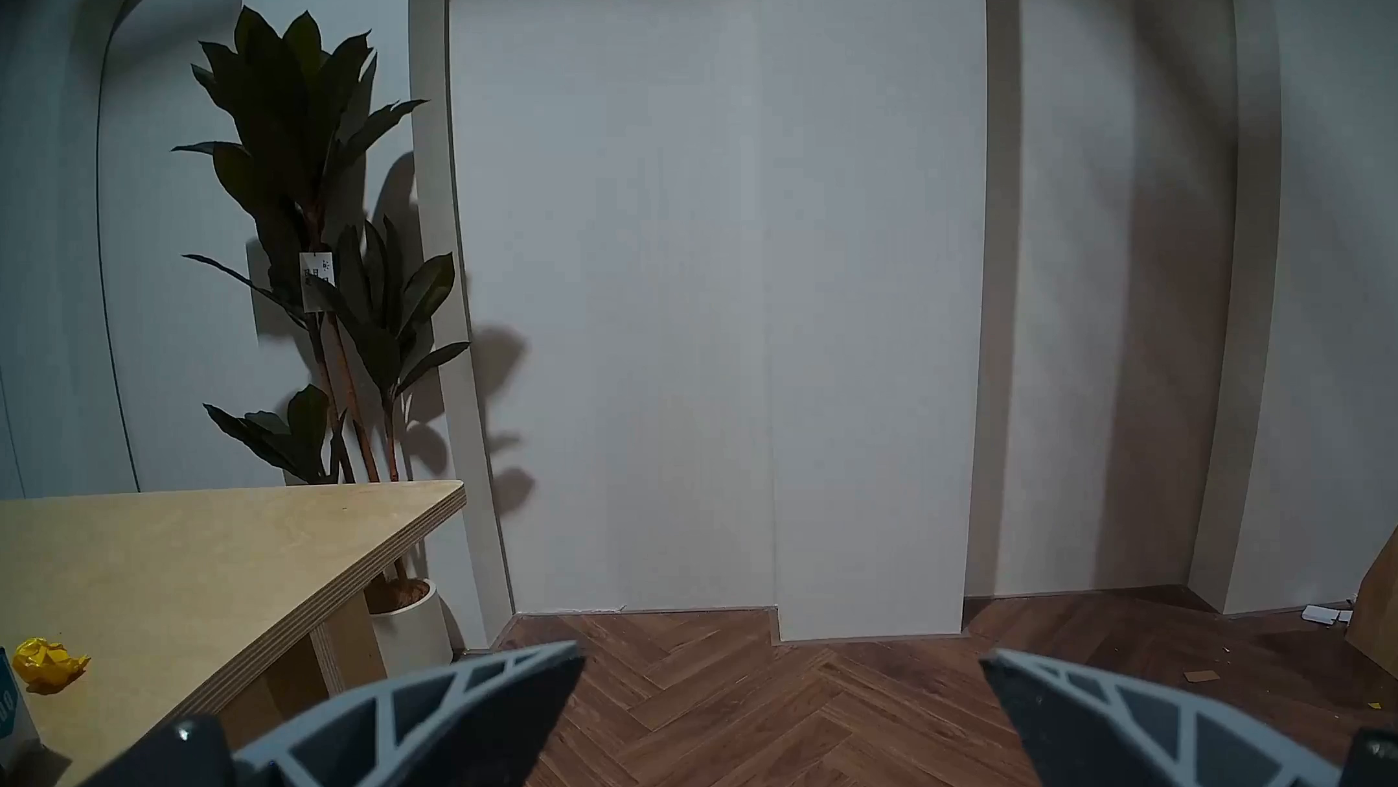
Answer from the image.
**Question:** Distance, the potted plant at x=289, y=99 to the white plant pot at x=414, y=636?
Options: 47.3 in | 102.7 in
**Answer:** 47.3 in

